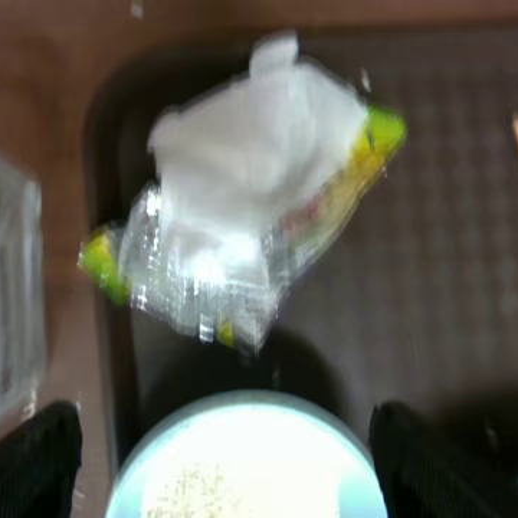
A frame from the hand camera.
distance from fingertips to the brown serving tray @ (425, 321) = 17.8 cm
